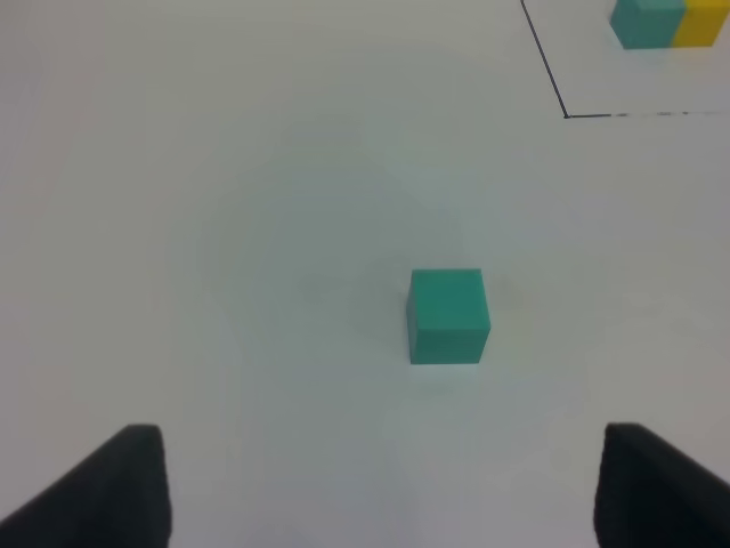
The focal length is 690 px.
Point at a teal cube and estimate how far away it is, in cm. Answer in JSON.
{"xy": [447, 313], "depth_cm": 37.3}
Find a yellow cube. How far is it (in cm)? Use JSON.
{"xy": [703, 19], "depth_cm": 56.1}
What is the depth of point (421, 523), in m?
0.342
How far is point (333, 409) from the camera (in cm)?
37.7
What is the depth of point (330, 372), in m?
0.391
